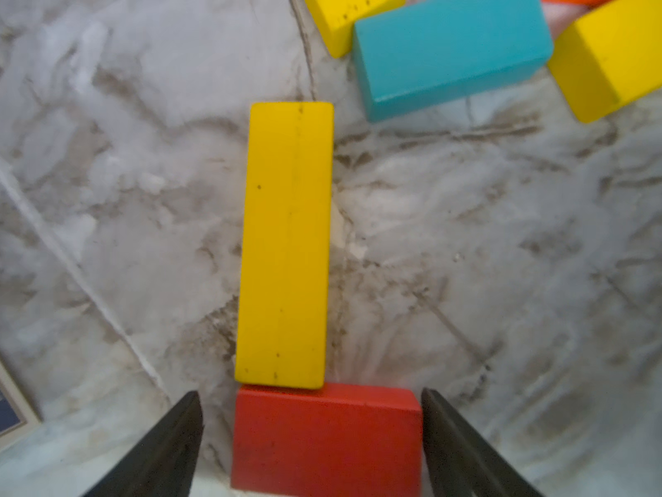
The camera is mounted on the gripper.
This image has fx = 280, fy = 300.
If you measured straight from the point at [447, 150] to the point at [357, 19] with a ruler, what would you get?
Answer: approx. 5.4 cm
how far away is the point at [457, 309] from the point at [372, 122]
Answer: approx. 7.2 cm
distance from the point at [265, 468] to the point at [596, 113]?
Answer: approx. 15.6 cm
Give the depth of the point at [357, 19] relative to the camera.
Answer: approx. 9.9 cm
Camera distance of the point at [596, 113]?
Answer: approx. 10.2 cm
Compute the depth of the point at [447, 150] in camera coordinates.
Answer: approx. 10.8 cm
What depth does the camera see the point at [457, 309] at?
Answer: approx. 10.5 cm
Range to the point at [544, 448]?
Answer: approx. 10.1 cm
